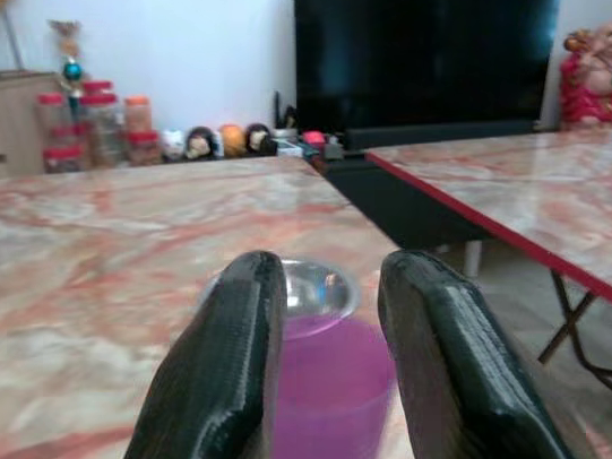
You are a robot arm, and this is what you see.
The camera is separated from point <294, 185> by 78 cm.
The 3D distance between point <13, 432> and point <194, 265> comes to 24 cm.
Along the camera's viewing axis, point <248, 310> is 7 cm out.
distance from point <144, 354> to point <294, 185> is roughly 48 cm
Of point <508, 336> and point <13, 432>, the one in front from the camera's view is point <508, 336>.
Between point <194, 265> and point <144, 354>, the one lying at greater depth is point <194, 265>.
